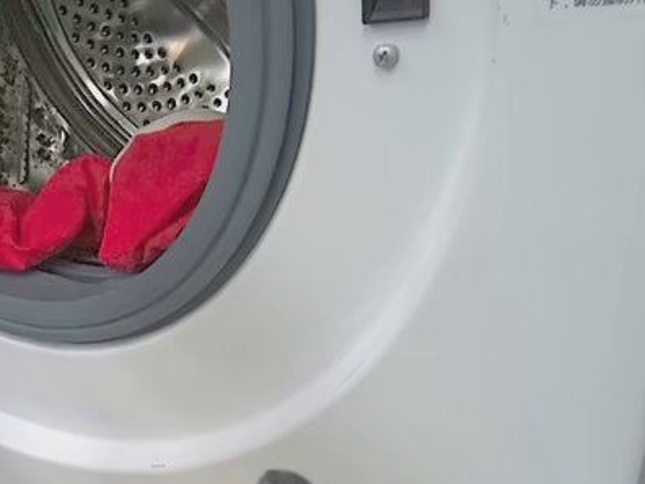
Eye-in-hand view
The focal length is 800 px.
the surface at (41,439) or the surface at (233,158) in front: surface at (233,158)
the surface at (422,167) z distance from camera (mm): 340
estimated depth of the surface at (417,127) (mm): 335
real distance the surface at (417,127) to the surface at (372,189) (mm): 31
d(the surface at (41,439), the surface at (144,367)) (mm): 106
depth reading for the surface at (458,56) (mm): 316
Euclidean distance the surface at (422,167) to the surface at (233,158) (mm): 77
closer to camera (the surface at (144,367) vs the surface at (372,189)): surface at (372,189)
